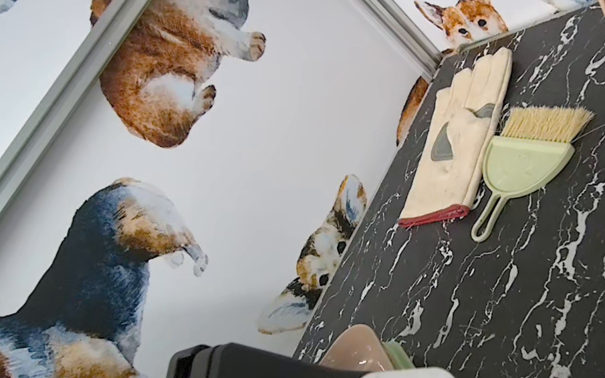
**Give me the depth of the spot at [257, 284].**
Depth: 759 millimeters.

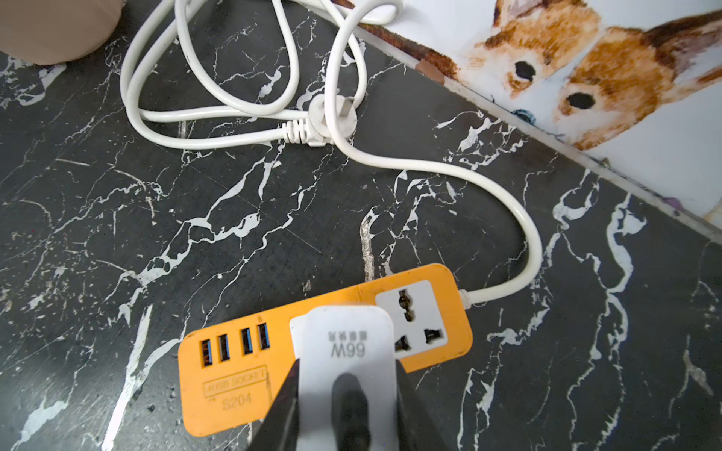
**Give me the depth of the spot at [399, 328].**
Depth: 140 millimeters.

